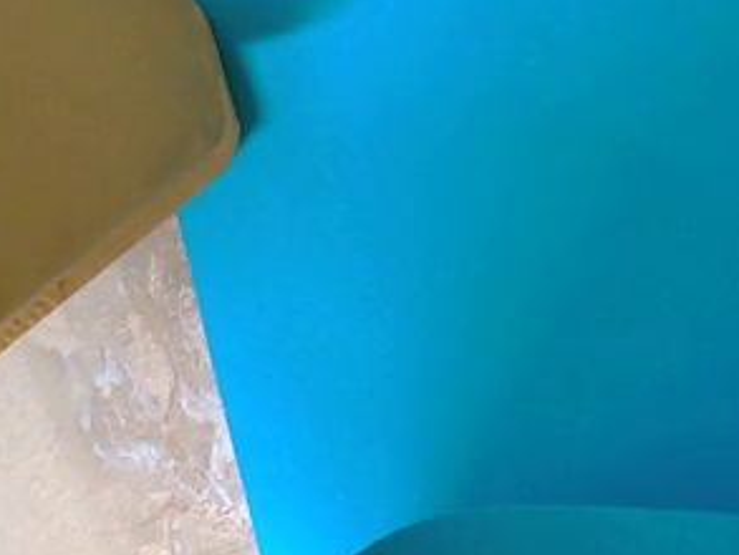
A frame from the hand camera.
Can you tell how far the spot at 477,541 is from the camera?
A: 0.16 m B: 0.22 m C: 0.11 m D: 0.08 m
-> D
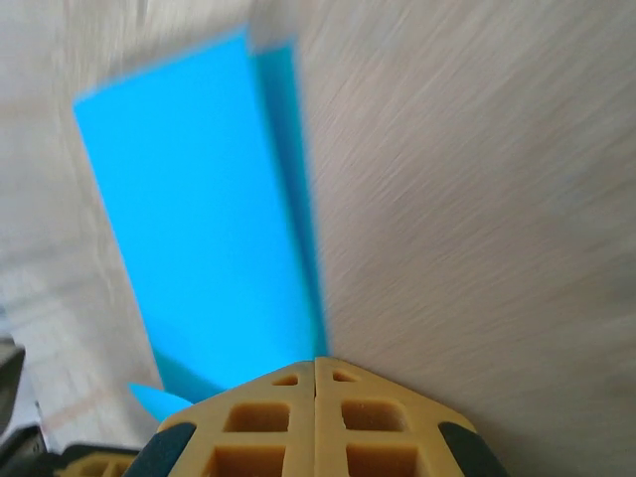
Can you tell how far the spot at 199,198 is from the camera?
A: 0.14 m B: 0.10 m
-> B
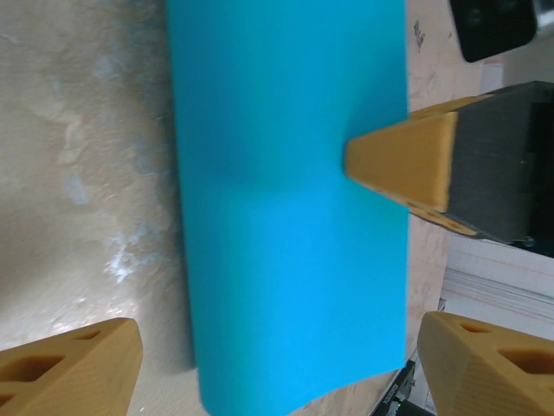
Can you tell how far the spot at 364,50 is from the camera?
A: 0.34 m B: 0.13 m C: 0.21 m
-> B
